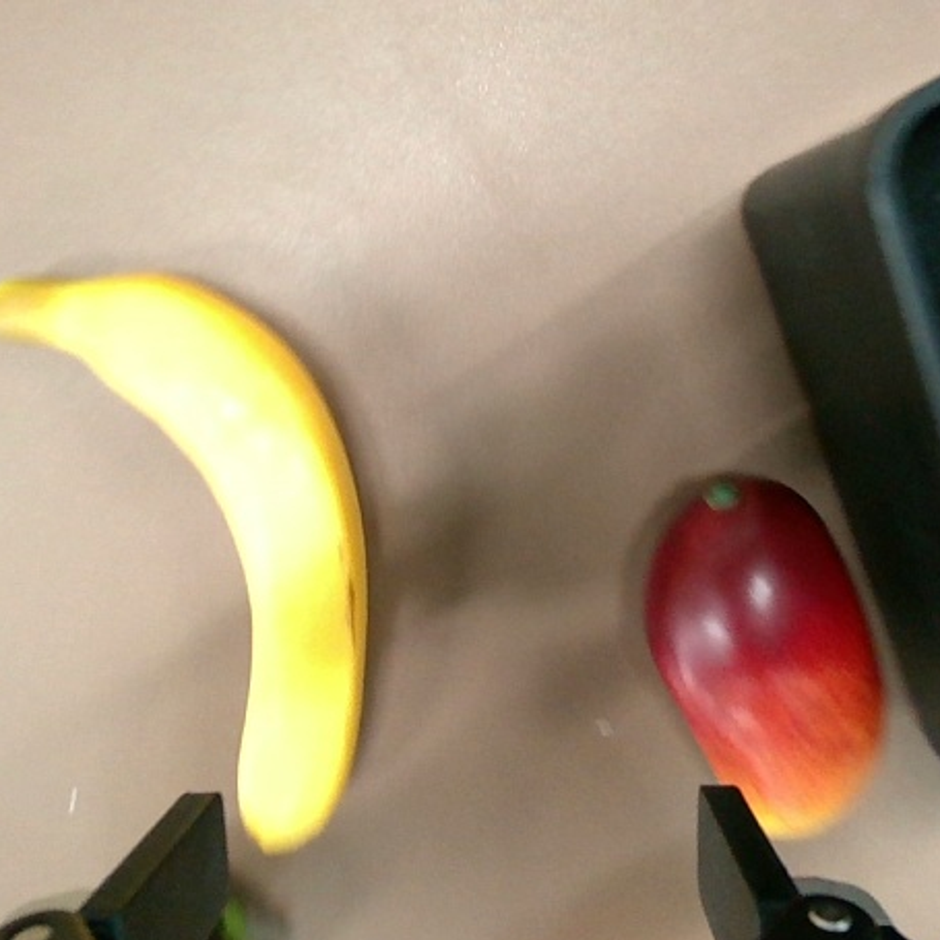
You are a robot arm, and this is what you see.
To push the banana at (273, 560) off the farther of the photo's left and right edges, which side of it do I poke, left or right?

Left.

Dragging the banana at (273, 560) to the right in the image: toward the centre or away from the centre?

Toward the centre.

